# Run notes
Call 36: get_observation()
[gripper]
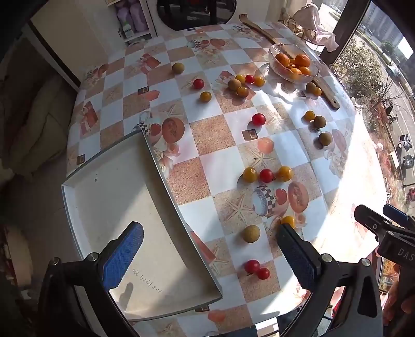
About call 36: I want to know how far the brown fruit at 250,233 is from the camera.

~0.212 m.

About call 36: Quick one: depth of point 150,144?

~0.242 m.

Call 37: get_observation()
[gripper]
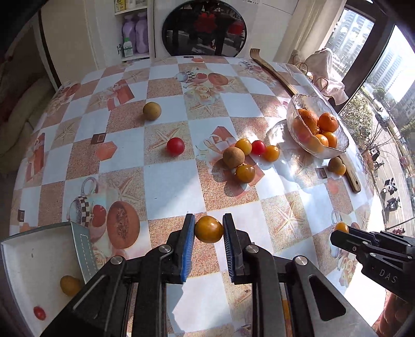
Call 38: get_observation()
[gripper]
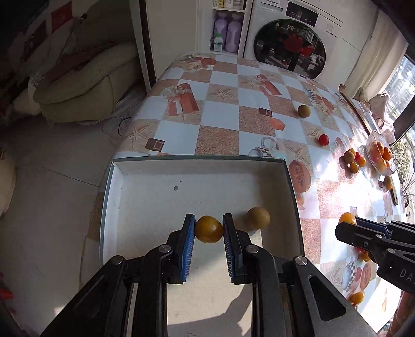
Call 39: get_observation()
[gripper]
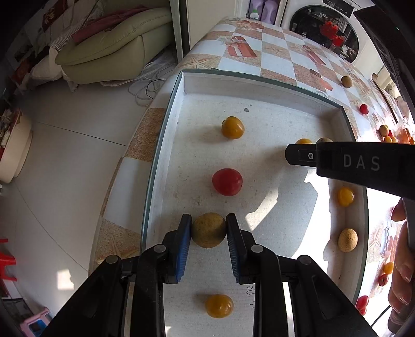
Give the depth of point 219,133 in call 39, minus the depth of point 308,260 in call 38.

0.093 m.

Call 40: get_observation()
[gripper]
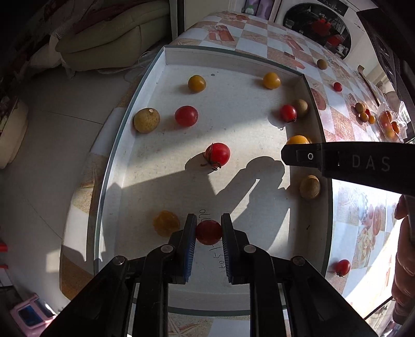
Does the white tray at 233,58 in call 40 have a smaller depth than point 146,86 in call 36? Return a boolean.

True

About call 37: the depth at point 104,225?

~0.147 m.

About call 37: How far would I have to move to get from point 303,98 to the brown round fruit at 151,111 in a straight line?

~0.262 m.

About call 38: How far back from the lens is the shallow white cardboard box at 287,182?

~0.174 m.

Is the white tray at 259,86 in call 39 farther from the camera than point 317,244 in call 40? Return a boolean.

True

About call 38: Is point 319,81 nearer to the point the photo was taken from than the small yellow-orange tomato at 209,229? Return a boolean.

False

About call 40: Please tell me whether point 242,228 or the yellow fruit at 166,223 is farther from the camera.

Point 242,228.

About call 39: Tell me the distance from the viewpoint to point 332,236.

~0.126 m.

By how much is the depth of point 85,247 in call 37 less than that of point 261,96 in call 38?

0.177 m.

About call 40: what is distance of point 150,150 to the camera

~0.155 m.

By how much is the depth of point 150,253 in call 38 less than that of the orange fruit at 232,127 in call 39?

0.063 m.

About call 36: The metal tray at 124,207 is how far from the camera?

~0.242 m.

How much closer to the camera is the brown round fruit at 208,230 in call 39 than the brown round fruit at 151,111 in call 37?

0.094 m.

